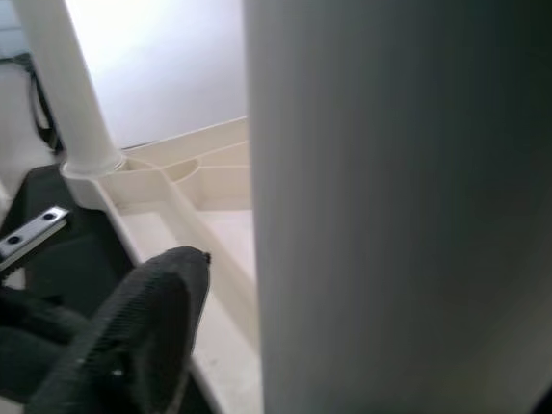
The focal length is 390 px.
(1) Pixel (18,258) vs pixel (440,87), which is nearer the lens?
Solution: pixel (440,87)
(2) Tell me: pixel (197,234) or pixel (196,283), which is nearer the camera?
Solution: pixel (196,283)
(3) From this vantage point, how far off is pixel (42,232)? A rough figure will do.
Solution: 8 inches
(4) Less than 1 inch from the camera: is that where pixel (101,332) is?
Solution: no
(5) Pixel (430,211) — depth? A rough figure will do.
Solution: 2 inches
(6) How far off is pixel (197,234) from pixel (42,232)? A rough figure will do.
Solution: 4 inches
